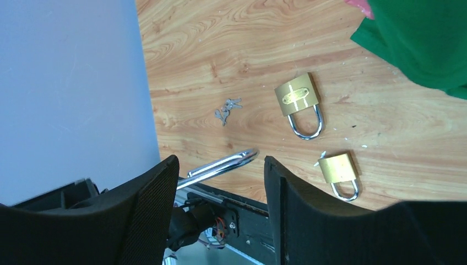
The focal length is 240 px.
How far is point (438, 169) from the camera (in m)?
0.278
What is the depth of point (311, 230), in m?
0.061
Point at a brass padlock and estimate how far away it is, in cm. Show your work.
Location: (296, 93)
Endpoints: (292, 80), (311, 139)
Span in pixels = √((311 - 292)² + (139 - 80)²) = 62 px
Real span ≈ 9.9 cm
Distance from the camera = focal length × real span / span in pixels = 240 × 9.9 / 62 = 38.3 cm
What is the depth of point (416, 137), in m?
0.288
